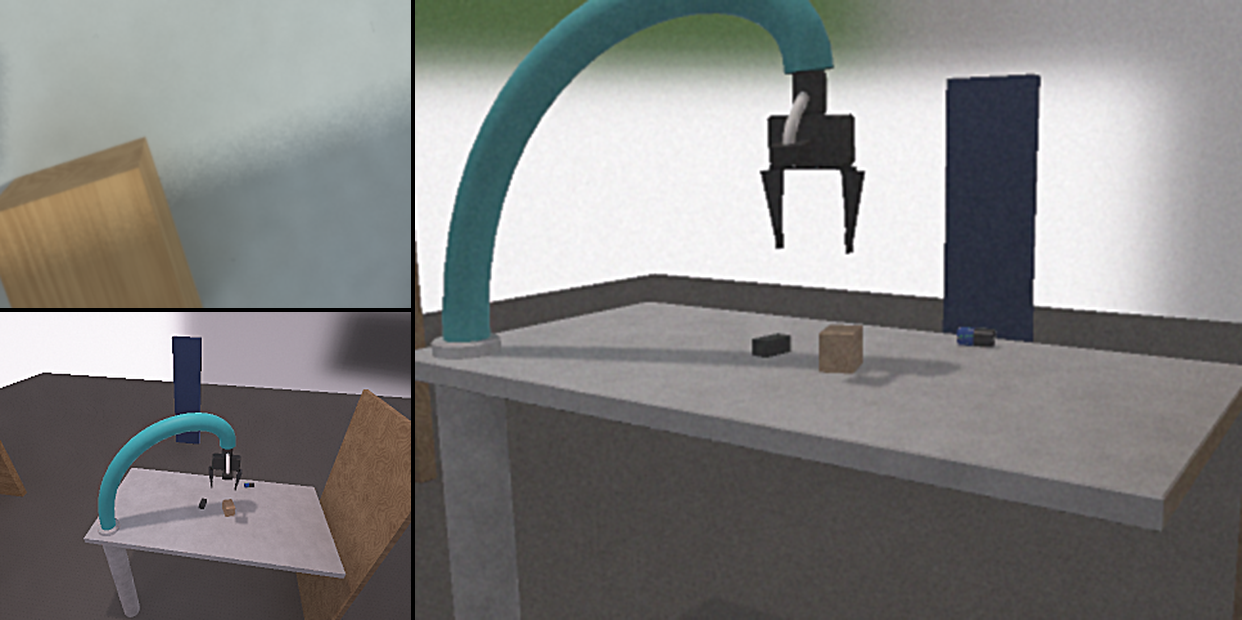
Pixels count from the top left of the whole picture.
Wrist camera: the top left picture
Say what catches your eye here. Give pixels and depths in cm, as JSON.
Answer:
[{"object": "block", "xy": [98, 283], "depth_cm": 21.6}]

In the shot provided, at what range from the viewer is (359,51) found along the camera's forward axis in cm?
25.7

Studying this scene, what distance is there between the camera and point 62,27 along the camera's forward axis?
0.253m

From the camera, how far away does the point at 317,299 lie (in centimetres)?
27.2

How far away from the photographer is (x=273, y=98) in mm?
259

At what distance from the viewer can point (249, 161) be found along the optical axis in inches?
10.33

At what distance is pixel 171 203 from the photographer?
26.4 cm

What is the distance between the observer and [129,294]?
21.7 cm
